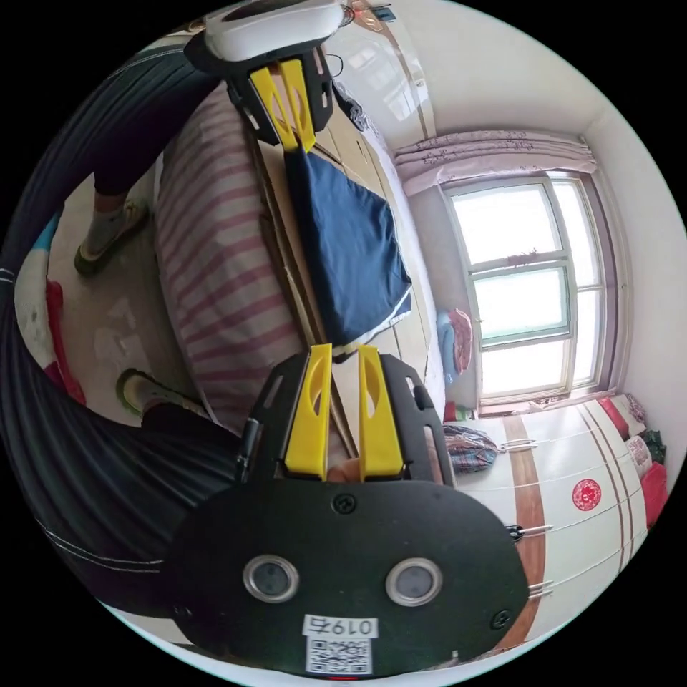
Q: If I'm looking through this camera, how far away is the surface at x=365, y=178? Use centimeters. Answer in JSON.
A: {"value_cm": 70.8}
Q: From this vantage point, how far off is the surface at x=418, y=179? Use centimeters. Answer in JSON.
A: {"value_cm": 214.5}
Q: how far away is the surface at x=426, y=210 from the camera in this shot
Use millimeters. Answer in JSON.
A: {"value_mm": 2456}
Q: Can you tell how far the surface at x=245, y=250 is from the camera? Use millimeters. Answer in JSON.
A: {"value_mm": 291}
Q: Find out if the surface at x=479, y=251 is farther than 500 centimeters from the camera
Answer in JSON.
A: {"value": false}
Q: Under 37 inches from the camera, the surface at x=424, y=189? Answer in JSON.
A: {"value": false}
